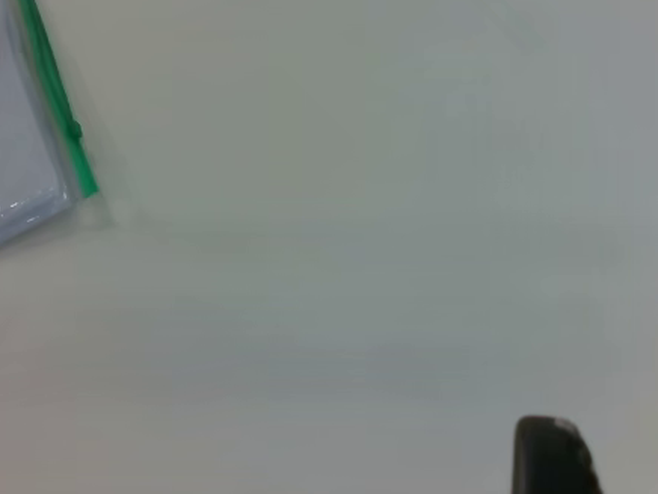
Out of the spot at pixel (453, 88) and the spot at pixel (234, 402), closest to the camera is the spot at pixel (234, 402).
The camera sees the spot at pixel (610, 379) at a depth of 49cm.
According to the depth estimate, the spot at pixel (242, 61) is 61cm from the camera.
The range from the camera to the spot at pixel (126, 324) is 52cm.
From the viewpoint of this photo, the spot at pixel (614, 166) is 56cm away.
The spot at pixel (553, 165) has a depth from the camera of 56cm.
